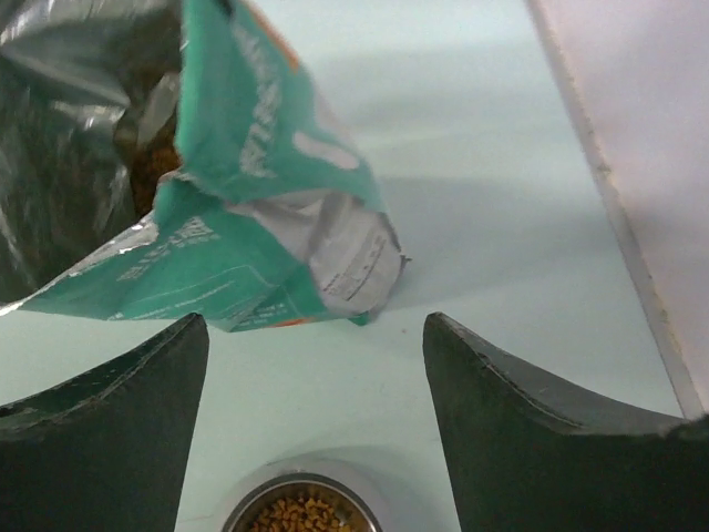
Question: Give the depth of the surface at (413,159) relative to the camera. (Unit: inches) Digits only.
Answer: 22.1

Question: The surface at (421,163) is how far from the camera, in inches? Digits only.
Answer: 22.1

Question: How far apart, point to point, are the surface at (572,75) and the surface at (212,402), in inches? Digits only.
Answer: 23.3

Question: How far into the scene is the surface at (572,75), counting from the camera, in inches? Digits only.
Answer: 25.0

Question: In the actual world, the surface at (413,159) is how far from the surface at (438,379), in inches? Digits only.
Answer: 18.0

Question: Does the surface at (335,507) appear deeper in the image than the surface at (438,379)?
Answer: yes

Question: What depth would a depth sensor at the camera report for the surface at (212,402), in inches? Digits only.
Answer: 17.2

